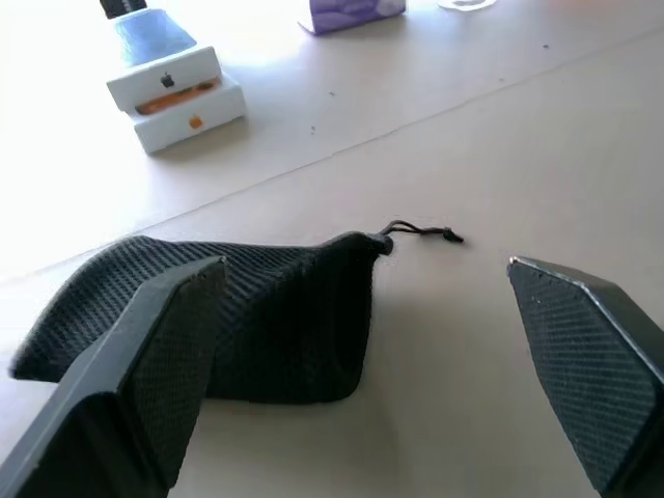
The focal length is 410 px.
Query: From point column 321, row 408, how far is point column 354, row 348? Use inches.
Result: About 1.1 inches.
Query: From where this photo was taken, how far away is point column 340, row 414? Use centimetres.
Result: 16.0 centimetres, roughly.
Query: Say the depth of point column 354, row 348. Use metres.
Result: 0.166 metres, roughly.
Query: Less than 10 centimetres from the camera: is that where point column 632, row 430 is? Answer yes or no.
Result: Yes.
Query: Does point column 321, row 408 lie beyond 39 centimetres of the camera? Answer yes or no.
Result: No.
